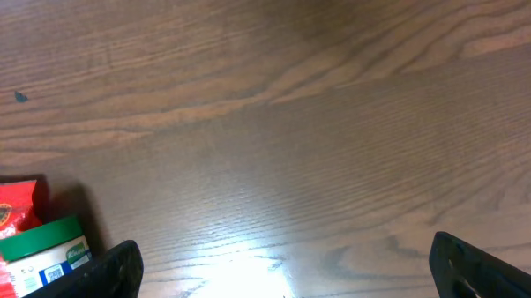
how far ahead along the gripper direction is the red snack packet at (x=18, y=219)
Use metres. Around 0.176 m.
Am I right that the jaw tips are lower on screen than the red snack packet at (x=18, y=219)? Yes.
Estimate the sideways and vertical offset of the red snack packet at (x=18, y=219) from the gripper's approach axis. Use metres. 0.282 m to the left, then 0.116 m down.
